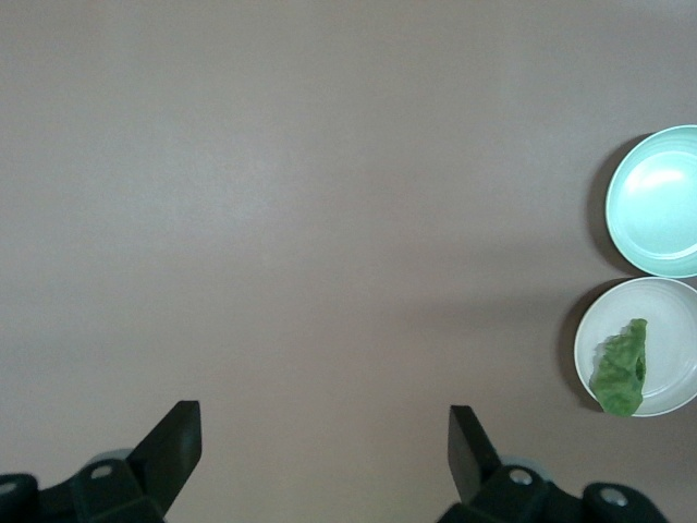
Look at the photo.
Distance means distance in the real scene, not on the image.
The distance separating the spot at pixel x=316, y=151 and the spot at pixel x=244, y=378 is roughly 338 mm.
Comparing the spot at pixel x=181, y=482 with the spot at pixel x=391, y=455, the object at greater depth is the spot at pixel x=391, y=455.
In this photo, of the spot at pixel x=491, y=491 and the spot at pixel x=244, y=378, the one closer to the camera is the spot at pixel x=491, y=491.
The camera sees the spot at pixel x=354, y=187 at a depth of 576 mm.
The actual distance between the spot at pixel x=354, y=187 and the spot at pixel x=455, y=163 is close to 141 mm.
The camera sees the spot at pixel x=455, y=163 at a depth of 570 mm.
